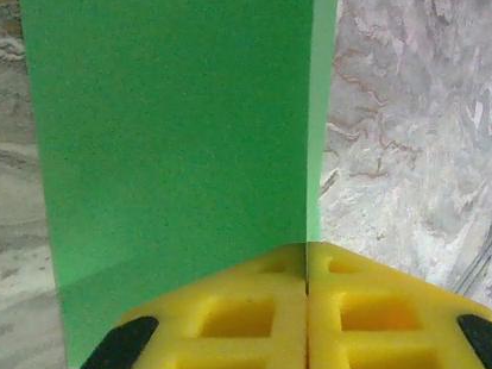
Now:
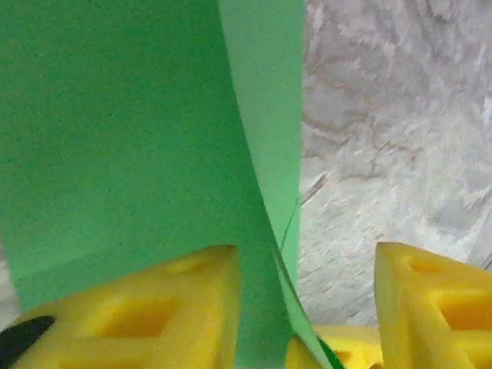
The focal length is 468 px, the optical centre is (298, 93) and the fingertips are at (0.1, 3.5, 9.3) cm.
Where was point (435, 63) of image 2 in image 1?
[436, 64]
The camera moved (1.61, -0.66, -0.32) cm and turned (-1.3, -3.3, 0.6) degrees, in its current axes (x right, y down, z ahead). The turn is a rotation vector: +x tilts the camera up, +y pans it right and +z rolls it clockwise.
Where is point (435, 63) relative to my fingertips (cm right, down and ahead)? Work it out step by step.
Match in image 1: (436, 64)
Lens distortion: small
Without the rotation = (436, 64) rotated by (1.3, 3.3, -0.6) degrees = (466, 51)
Shift in x = 466 − 435 = 31 px
Pixels from centre = 466 − 298 = 168 px
Depth = (focal length × move right − pixels from centre × move ahead) / shift = (468 × 1.61 − 168 × (-0.32)) / 31 = (753.48 − (-53.76)) / 31 = 807.24 / 31 = 26.0 cm
Right of the camera = (x − centre x) × depth / focal length = (435 − 298) × 26.0 / 468 = 7.6 cm
Down from the camera = (y − centre y) × depth / focal length = (63 − 93) × 26.0 / 468 = -1.7 cm
Offset = (right, down, depth) − fingertips = (7.6, -1.7, 26.0) − (0.1, 3.5, 9.3) = (7.5, -5.2, 16.7) cm
Would the fingertips close on that exact spot? no
